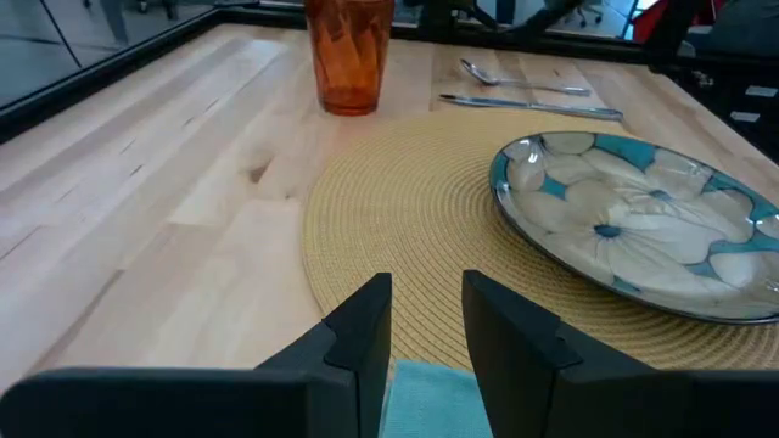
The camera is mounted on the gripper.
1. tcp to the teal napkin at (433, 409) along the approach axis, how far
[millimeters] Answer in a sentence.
The teal napkin at (433, 409) lies ahead of the gripper tips, along the gripper axis, by 37 mm.
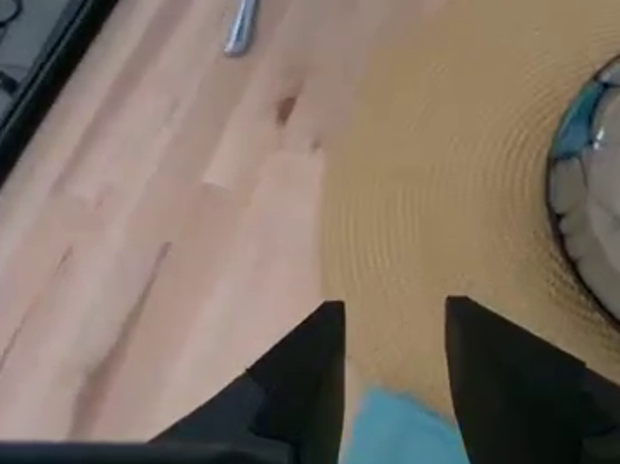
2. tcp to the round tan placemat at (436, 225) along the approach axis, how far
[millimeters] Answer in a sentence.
The round tan placemat at (436, 225) lies ahead of the gripper tips, along the gripper axis, by 211 mm.
